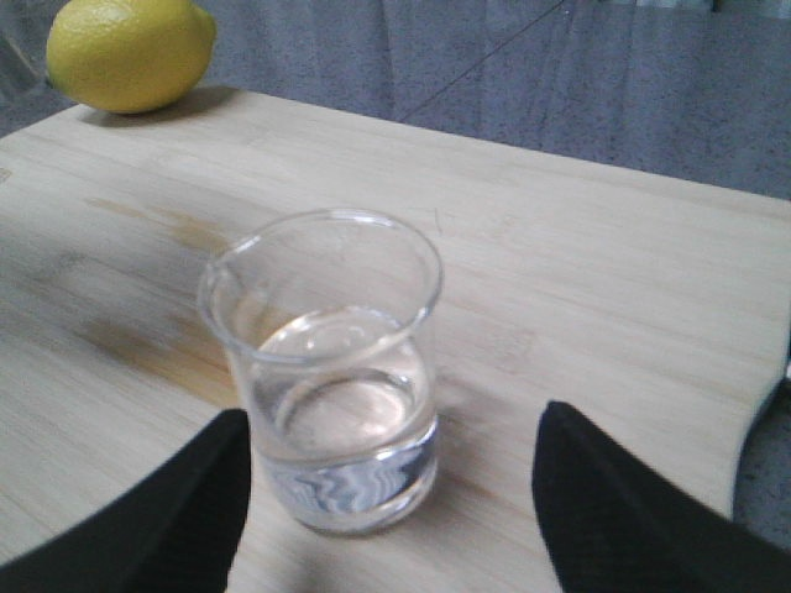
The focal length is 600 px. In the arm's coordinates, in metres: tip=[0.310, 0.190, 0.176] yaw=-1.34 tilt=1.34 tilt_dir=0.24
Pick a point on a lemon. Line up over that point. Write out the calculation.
Lemon: at (121, 56)
Spot straight below the gripper: (413, 548)
Gap right in the picture ≈ -0.133 m
Gap up in the picture ≈ 0.242 m
Picture right, in the arm's axes = (cos(yaw), sin(yaw)) = (cos(-1.34), sin(-1.34)) = (0.229, -0.973)
Picture up, in the arm's axes = (-sin(yaw), cos(yaw)) = (0.973, 0.229)
Move = gap right × picture right + gap up × picture up = -0.133 × (0.229, -0.973) + 0.242 × (0.973, 0.229) = (0.205, 0.185) m
Goal = tip + move = (0.310, 0.190) + (0.205, 0.185) = (0.515, 0.375) m
Distance to move = √(0.205² + 0.185²) = 0.276 m
Already lined up (within 0.02 m)? 0.276 ≥ 0.02, so no
